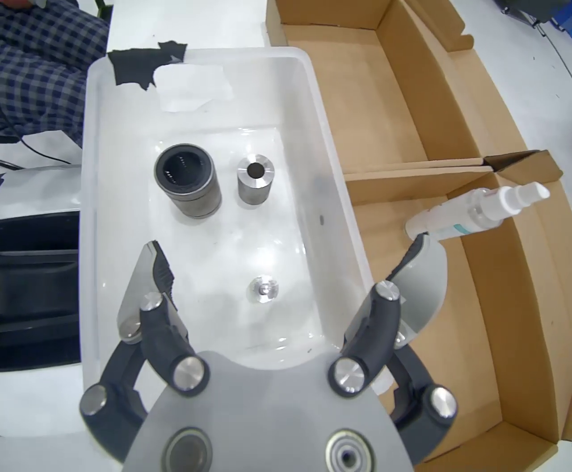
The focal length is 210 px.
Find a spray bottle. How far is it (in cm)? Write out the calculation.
Position in the image: (473, 213)
Edges: (471, 190), (482, 231)
Size in the image = √((482 - 471)² + (231 - 190)²) = 42 px
Real size ≈ 4.0 cm
Depth = focal length · real size / size in the image = 210 · 4.0 / 42 = 20.0 cm
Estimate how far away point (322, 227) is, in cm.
21.2
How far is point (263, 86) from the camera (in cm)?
22.8
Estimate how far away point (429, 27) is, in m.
0.36
